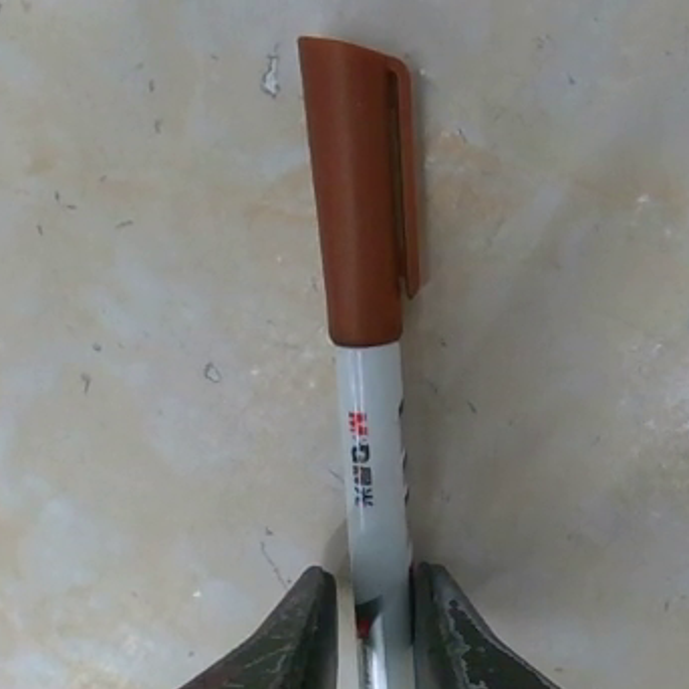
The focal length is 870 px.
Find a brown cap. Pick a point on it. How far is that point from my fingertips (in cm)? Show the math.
Where the fingertips would meet: pixel (378, 585), depth ~ 14.9 cm
Brown cap: pixel (355, 81), depth ~ 11.7 cm
Forward = object depth - fingertip depth = 11.7 - 14.9 = -3.2 cm
Right of the fingertips ~ -0.2 cm
Down from the fingertips ~ -7.2 cm
Total distance = sqrt(forward**2 + right**2 + down**2) = sqrt((-3.2)**2 + (-0.2)**2 + (-7.2)**2) = 7.9 cm
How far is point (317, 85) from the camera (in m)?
0.12
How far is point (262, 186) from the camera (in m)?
0.13
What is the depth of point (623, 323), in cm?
13.1
